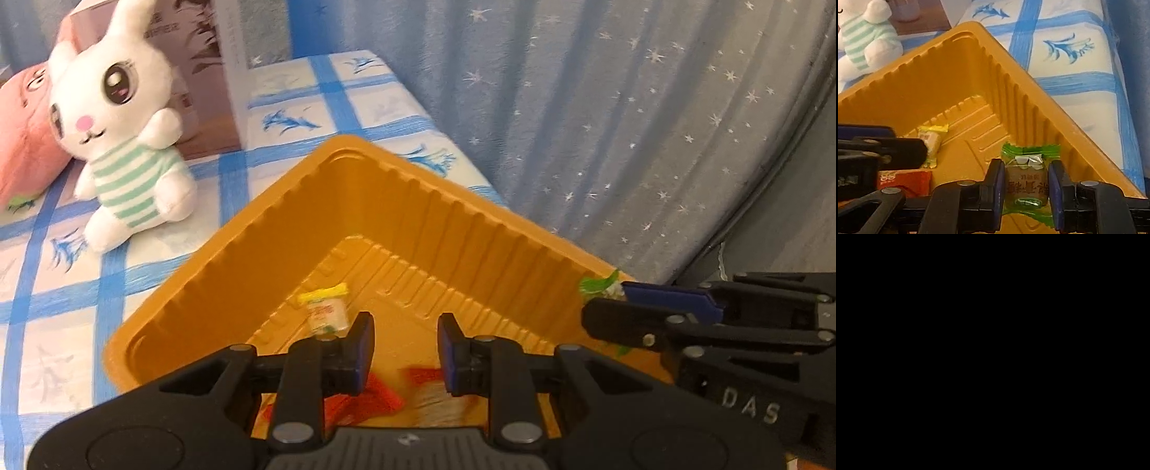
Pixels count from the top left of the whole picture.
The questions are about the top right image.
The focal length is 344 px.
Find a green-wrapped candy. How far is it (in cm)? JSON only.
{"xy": [1027, 182], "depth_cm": 13.7}
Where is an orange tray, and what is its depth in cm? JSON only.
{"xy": [1027, 100], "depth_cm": 24.0}
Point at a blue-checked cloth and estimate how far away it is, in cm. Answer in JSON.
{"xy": [1064, 27], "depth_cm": 40.5}
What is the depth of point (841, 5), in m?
0.37
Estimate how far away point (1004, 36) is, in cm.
42.2
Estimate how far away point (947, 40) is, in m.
0.32
